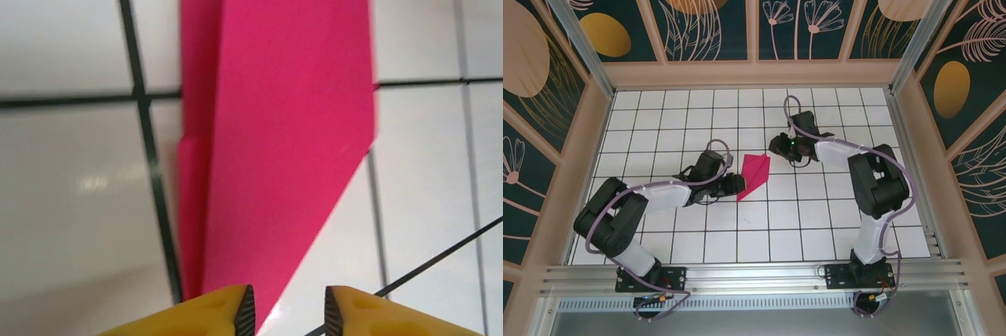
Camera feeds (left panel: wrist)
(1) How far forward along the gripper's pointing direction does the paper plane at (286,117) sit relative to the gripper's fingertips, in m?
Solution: 0.062 meters
